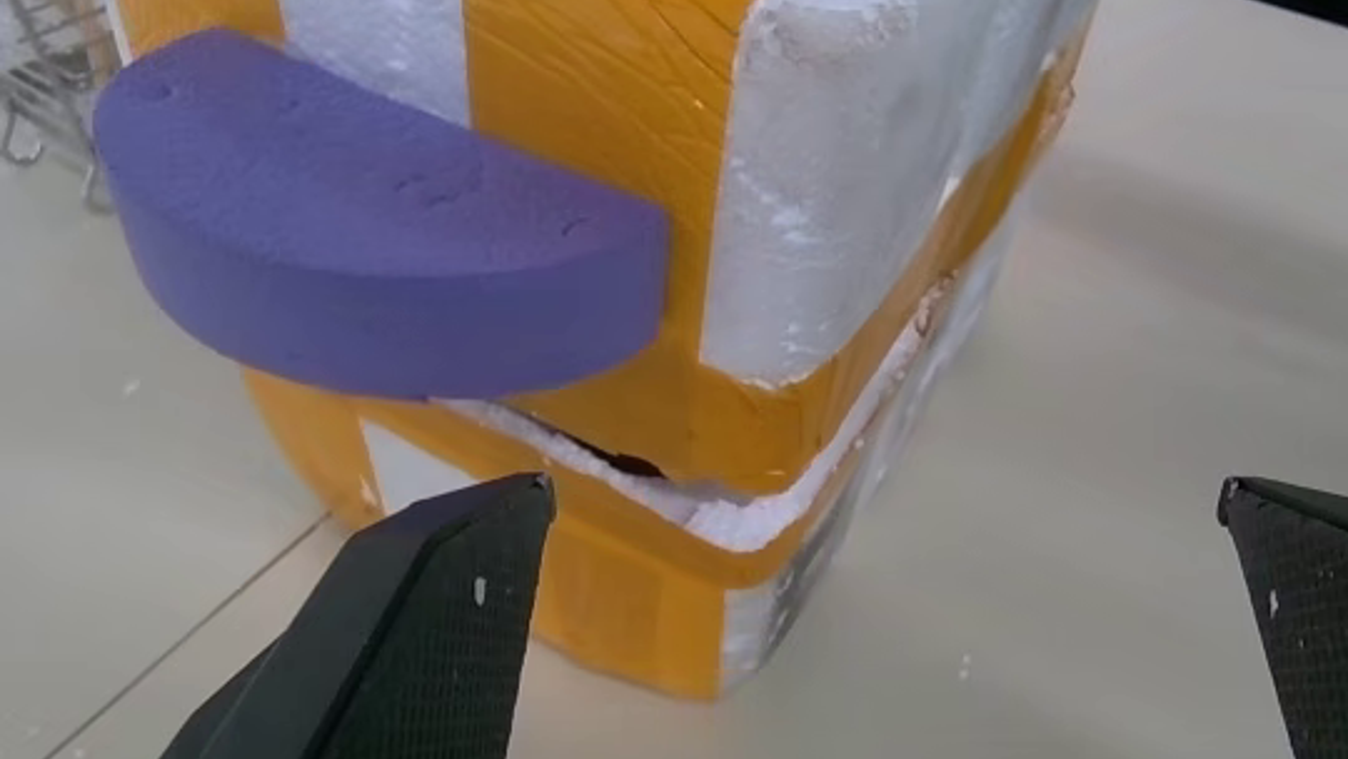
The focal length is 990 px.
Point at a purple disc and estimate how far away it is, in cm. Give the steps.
Location: (350, 228)
Edges: (95, 138), (626, 357)
Size in the image = sqrt((626 - 95)^2 + (357 - 138)^2) = 574 px
True size: about 7.7 cm
Depth = focal length * true size / size in the image = 990 * 7.7 / 574 = 13.3 cm
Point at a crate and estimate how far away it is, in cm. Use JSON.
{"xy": [627, 602], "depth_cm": 24.9}
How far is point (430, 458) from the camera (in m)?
0.235
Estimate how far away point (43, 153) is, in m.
0.418
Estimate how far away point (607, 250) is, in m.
0.135
